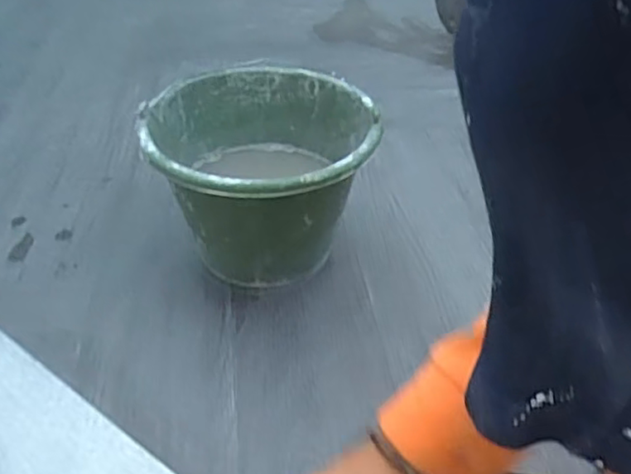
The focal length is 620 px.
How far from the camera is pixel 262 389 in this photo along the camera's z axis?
0.59 m

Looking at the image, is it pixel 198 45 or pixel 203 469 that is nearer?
pixel 203 469

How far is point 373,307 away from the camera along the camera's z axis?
2.223 ft

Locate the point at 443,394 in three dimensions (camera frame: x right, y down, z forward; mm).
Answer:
(77, 95, 374)

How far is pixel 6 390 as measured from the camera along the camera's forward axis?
1.928 feet

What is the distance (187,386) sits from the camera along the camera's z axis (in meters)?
0.59

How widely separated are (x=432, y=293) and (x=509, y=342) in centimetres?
46.0

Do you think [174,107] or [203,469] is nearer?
[203,469]

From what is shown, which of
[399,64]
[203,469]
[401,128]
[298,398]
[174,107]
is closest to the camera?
[203,469]

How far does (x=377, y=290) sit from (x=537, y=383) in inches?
18.25

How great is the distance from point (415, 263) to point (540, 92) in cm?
57.5

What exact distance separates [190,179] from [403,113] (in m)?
0.54

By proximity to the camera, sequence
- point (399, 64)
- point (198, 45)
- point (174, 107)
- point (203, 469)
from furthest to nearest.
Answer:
point (198, 45), point (399, 64), point (174, 107), point (203, 469)

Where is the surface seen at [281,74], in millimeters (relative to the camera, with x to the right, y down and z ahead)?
(-42, -198, 757)

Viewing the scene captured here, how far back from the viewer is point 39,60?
1.24 m

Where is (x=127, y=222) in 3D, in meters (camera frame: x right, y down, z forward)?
(-0.242, -0.019, 0.804)

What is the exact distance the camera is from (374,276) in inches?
27.78

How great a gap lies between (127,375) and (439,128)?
2.085 ft

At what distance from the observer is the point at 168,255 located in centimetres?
75.4

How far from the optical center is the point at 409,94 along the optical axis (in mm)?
1087

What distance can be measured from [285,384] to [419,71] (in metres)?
0.78

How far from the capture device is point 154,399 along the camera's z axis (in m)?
0.58

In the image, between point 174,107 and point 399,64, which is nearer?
point 174,107
